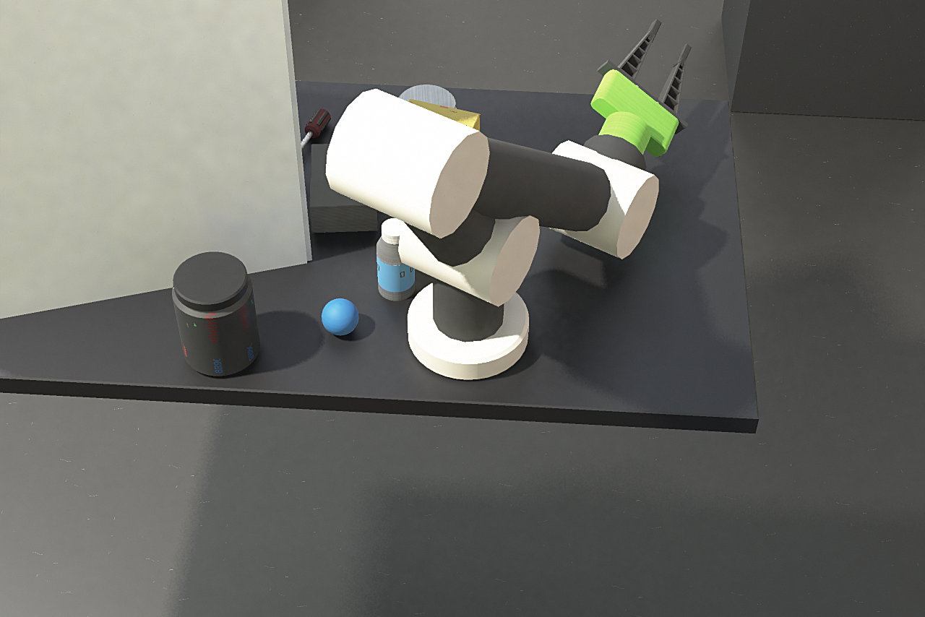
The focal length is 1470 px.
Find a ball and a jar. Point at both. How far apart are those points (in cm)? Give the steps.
Ball: pixel (340, 316), depth ≈ 168.0 cm
Jar: pixel (215, 313), depth ≈ 159.0 cm
Gap in the image plane ≈ 12.7 cm
Depth gap = 168.0 - 159.0 = 9.0 cm
Total distance = √(gap in the image plane² + depth gap²) = √(12.7² + 9.0²) = 15.6 cm
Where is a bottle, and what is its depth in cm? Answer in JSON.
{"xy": [390, 265], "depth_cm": 170.6}
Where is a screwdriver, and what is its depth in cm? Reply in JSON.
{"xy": [316, 125], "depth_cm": 193.7}
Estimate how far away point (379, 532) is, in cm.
255.5
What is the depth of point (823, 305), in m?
2.933
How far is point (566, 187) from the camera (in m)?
1.593
